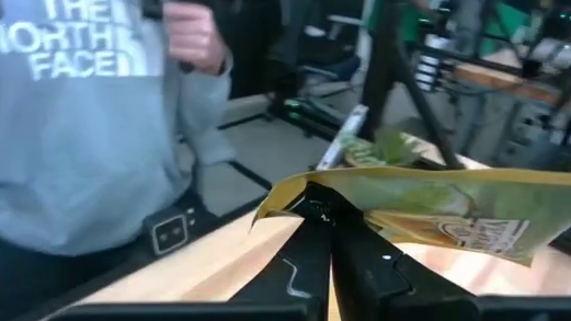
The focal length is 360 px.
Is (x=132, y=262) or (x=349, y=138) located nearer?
(x=132, y=262)

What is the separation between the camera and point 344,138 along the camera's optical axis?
0.642 metres

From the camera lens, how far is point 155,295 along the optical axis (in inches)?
16.28

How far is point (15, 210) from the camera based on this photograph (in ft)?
1.897

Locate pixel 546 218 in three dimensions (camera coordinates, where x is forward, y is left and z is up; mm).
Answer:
(100, -77, -17)

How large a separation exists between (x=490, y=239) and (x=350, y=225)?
0.049 m

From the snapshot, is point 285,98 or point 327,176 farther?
point 285,98

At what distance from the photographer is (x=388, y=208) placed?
0.100m

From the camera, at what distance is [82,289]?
1.364ft

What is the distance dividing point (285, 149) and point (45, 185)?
2089 millimetres

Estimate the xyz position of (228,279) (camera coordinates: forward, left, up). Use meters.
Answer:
(0.440, 0.070, -0.148)

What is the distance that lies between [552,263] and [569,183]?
1.775 feet

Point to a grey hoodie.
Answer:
(63, 103)

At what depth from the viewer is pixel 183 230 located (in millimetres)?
474

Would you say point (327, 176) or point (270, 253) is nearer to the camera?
point (327, 176)

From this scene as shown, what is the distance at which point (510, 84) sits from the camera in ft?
5.058

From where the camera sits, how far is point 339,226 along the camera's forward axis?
92mm

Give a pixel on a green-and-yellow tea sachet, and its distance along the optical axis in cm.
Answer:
[468, 216], 10.0 cm

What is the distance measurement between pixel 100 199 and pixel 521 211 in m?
0.632
